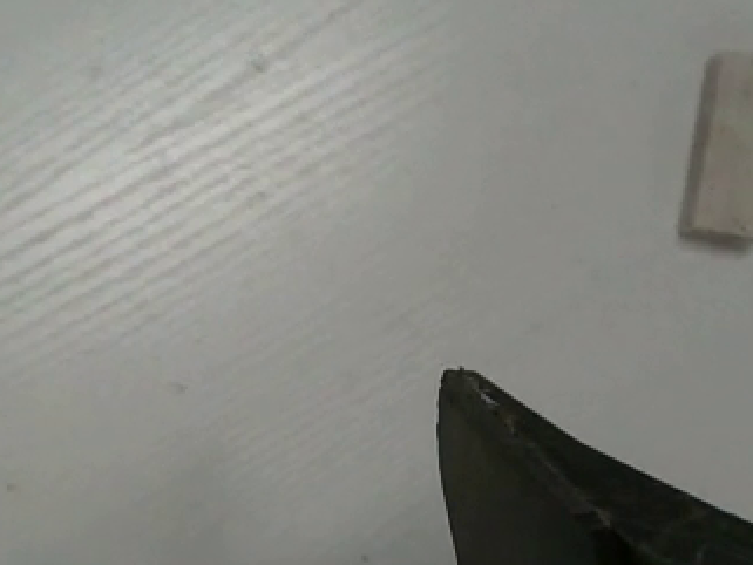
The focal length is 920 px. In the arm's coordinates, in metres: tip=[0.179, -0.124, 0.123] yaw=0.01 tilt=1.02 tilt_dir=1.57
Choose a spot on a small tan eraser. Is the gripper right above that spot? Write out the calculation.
Small tan eraser: pixel (747, 87)
Spot straight below the gripper: (218, 398)
Error right in the picture ≈ 0.151 m
Error up in the picture ≈ 0.088 m
Picture right, in the arm's axes = (cos(yaw), sin(yaw)) = (cos(0.01), sin(0.01)) = (1.000, 0.010)
Picture up, in the arm's axes = (-sin(yaw), cos(yaw)) = (-0.010, 1.000)
Move = error right × picture right + error up × picture up = 0.151 × (1.000, 0.010) + 0.088 × (-0.010, 1.000) = (0.150, 0.090) m
New position = tip + move = (0.179, -0.124) + (0.150, 0.090) = (0.329, -0.034) m
Distance to move = √(0.150² + 0.090²) = 0.175 m
Lined up (within 0.02 m)? 0.175 ≥ 0.02, so no
